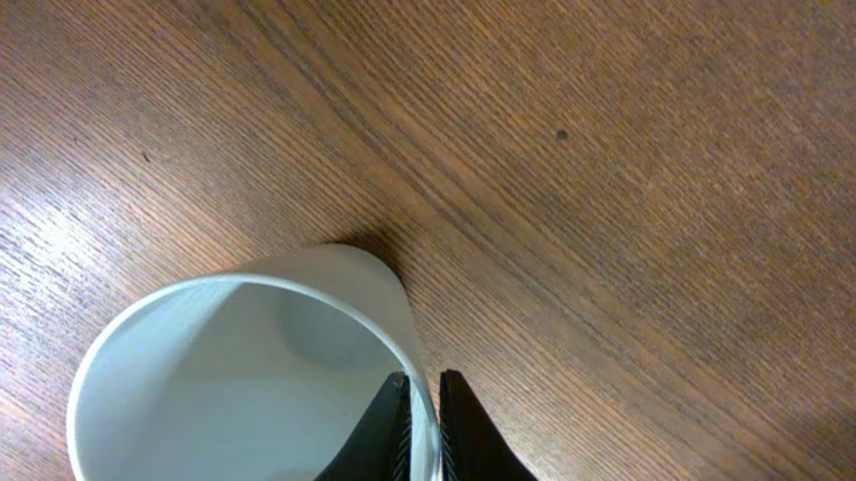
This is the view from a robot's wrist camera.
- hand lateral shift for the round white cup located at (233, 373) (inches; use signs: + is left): 2.3
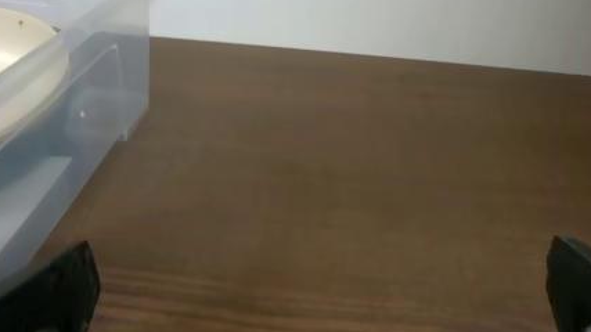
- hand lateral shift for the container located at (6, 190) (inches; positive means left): 6.6
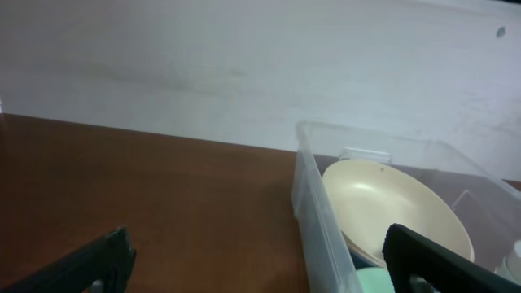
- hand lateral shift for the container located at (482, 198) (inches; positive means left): -12.4
